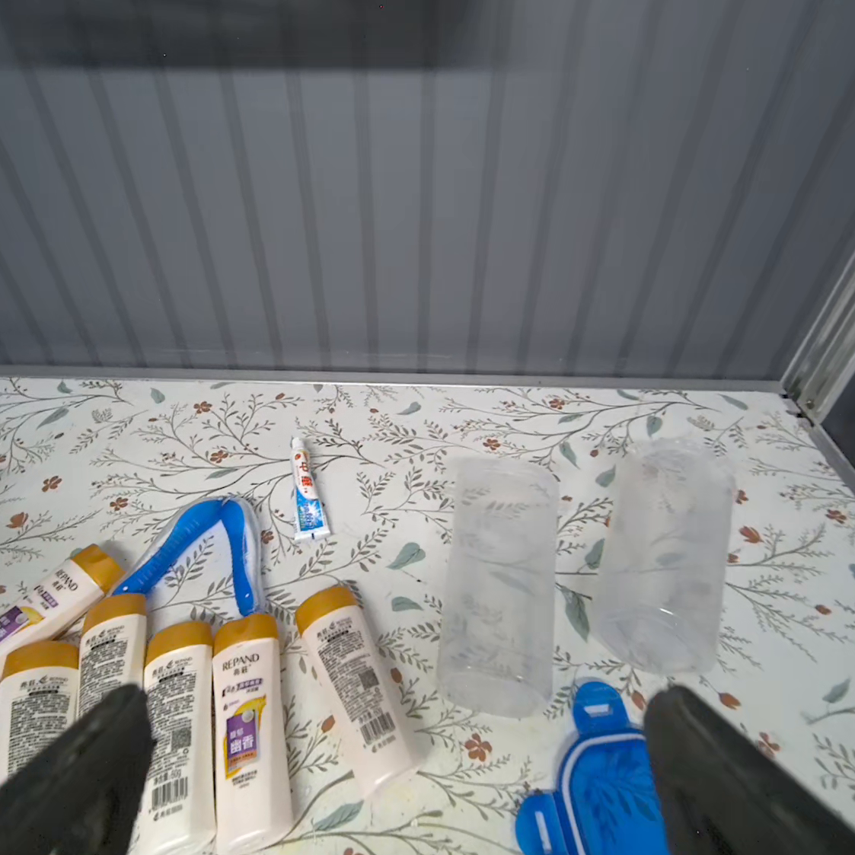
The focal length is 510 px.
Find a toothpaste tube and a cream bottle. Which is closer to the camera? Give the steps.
Toothpaste tube: at (310, 508), depth: about 43.8 cm
Cream bottle: at (254, 797), depth: about 27.3 cm
Comparison: 27.3 < 43.8
Answer: cream bottle
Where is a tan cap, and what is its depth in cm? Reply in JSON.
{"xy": [41, 654], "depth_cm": 33.1}
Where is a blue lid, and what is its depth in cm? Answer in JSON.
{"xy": [589, 828], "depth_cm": 28.4}
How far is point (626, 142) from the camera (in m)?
0.44
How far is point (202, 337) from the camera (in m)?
0.58
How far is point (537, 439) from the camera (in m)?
0.52
